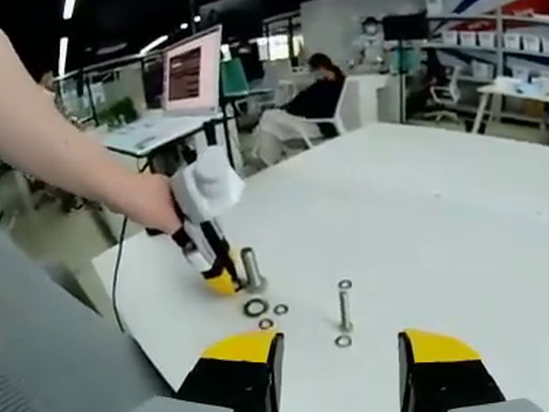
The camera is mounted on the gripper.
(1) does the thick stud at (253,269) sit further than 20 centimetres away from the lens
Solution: yep
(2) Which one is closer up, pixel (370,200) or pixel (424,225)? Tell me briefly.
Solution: Pixel (424,225), it seems.
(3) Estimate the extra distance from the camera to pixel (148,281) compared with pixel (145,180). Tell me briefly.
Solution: About 15.0 centimetres further away.
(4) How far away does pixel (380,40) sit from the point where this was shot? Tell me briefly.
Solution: Its depth is about 442.7 centimetres.
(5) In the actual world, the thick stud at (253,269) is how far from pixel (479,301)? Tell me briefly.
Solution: Around 30.7 centimetres, point to point.
